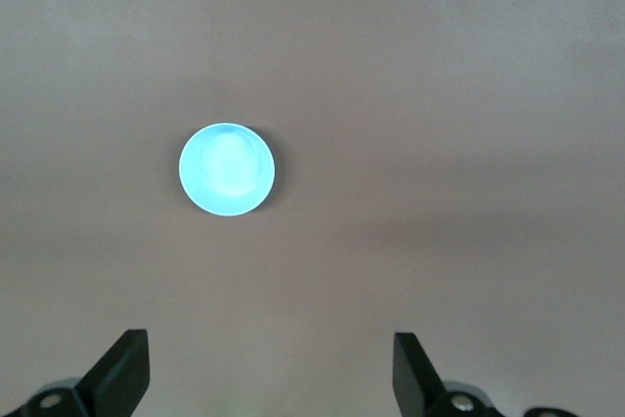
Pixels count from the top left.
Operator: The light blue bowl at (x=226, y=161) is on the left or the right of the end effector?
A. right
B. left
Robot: B. left
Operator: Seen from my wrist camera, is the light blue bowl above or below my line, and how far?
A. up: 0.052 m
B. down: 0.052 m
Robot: A. up: 0.052 m
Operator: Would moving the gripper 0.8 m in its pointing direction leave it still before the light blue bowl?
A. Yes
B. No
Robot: B. No
